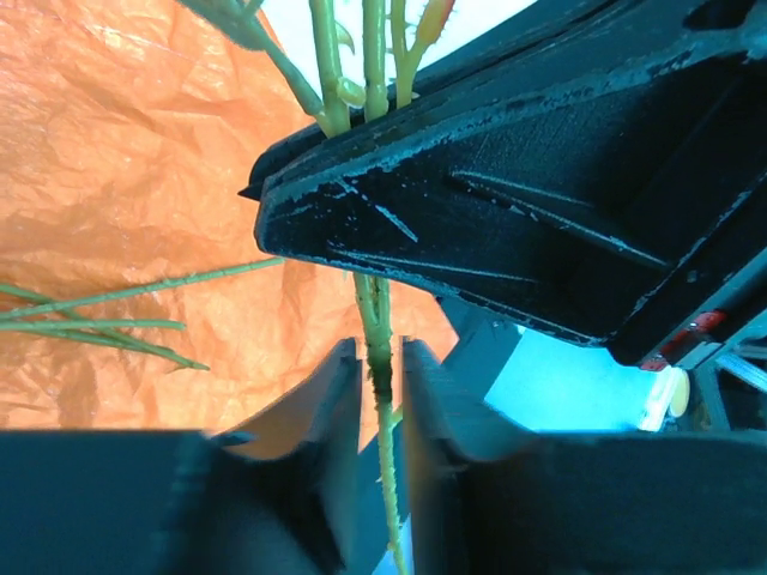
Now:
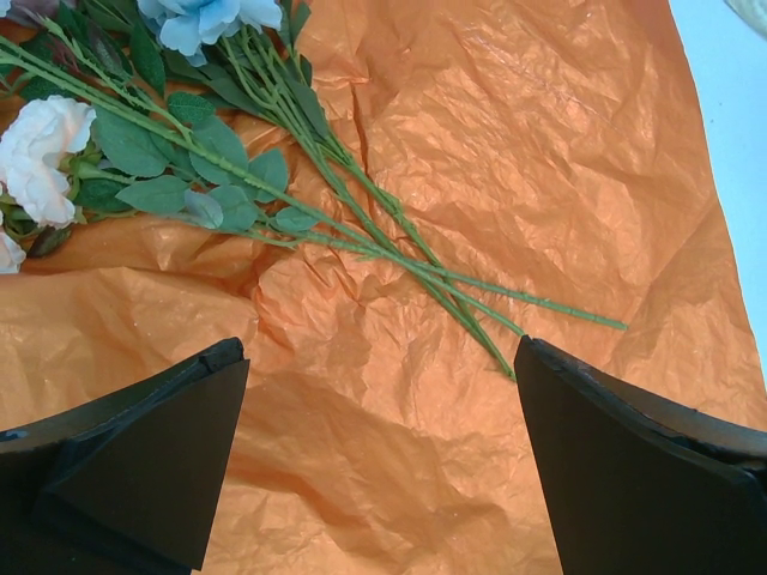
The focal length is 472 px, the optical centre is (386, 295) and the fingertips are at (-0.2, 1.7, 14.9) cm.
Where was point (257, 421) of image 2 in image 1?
out of view
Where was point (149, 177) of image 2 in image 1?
out of view
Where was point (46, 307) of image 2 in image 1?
out of view
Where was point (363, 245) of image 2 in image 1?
out of view
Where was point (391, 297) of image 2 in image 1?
out of view
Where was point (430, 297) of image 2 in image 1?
[52, 339]
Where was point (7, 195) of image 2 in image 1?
out of view
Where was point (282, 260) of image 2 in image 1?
out of view
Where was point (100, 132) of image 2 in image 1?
out of view
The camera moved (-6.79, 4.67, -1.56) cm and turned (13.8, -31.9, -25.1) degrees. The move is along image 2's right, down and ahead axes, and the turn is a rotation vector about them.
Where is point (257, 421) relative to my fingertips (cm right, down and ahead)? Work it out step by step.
Match in image 1: out of view, so can't triangulate
Depth by eye: about 29.3 cm
Right of the camera = (x - centre x) * depth / focal length = (257 - 386) * 29.3 / 472 = -8.0 cm
Down from the camera = (y - centre y) * depth / focal length = (421 - 295) * 29.3 / 472 = 7.8 cm
Offset = (right, down, depth) - fingertips = (-8.0, 7.8, 29.3) - (-0.2, 1.7, 14.9) = (-7.8, 6.1, 14.4) cm
If I closed now, would that point be between the fingertips? no
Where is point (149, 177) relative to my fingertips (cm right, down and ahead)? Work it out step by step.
Match in image 1: out of view, so can't triangulate
Depth by eye: about 30.2 cm
Right of the camera = (x - centre x) * depth / focal length = (149 - 386) * 30.2 / 472 = -15.2 cm
Down from the camera = (y - centre y) * depth / focal length = (177 - 295) * 30.2 / 472 = -7.5 cm
Offset = (right, down, depth) - fingertips = (-15.2, -7.5, 30.2) - (-0.2, 1.7, 14.9) = (-15.0, -9.2, 15.3) cm
If I closed now, would that point be between the fingertips? no
